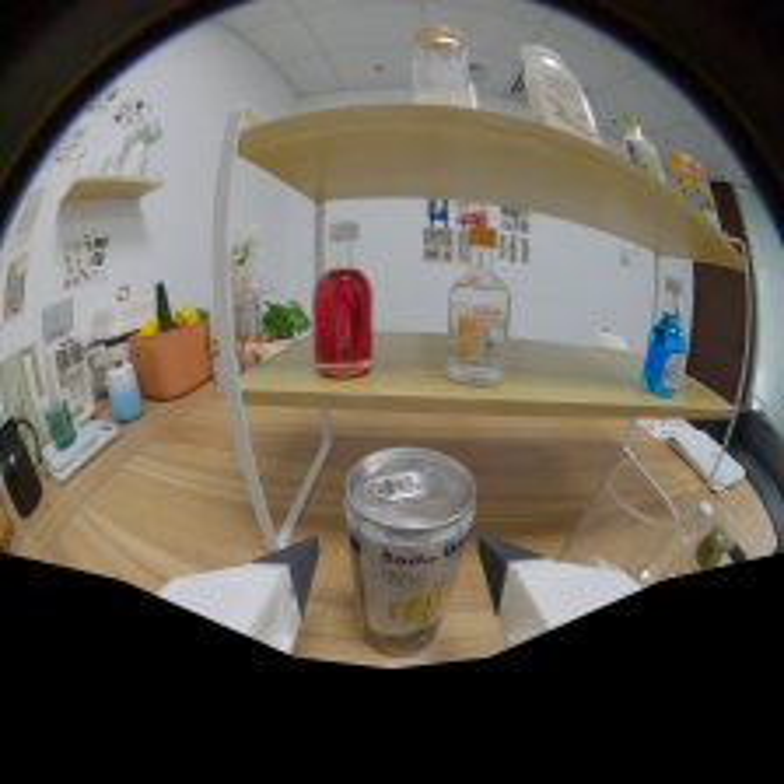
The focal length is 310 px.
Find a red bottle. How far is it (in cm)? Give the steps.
Position in the image: (344, 295)
Endpoints: (316, 299), (369, 299)
Apparent size = 369 - 316 = 53 px
Real size ≈ 3.2 cm
Depth = focal length * real size / apparent size = 310 * 3.2 / 53 = 18.7 cm
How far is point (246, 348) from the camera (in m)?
0.602
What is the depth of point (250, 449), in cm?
18.9
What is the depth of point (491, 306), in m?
0.165
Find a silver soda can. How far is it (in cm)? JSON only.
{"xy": [411, 512], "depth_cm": 10.3}
